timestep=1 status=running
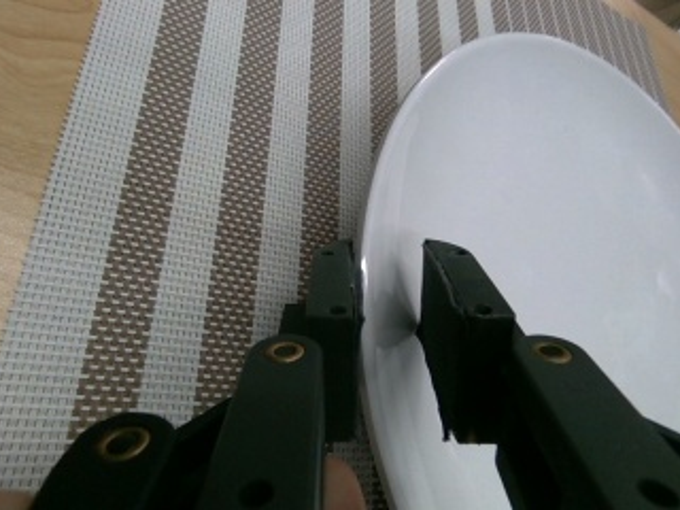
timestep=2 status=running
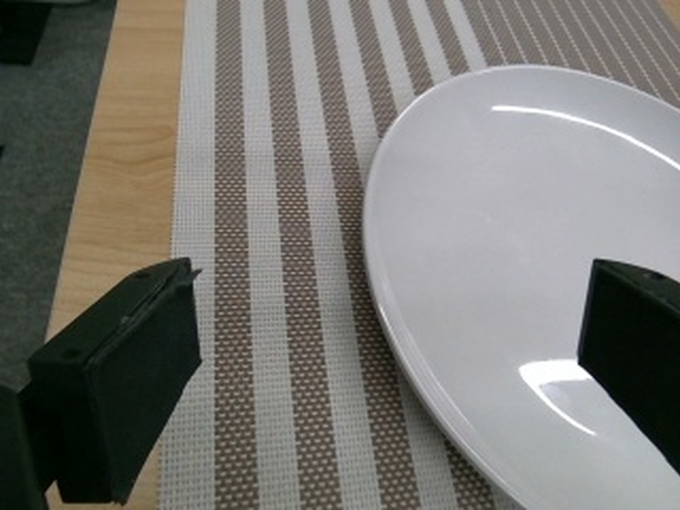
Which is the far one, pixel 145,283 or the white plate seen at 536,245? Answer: The white plate seen at 536,245
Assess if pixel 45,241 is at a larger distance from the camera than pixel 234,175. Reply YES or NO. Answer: YES
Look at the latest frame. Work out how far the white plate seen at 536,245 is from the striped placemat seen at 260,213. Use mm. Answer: ~109 millimeters
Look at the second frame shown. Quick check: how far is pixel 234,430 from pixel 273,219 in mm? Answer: ~72 millimeters
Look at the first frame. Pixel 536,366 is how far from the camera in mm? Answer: ~65 millimeters
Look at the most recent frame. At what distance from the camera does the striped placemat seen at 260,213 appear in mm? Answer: ~168 millimeters
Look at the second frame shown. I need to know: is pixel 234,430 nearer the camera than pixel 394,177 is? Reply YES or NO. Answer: YES
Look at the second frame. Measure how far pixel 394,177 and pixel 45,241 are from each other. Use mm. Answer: ~852 millimeters
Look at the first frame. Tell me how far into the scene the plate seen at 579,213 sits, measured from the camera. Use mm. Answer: ~180 millimeters
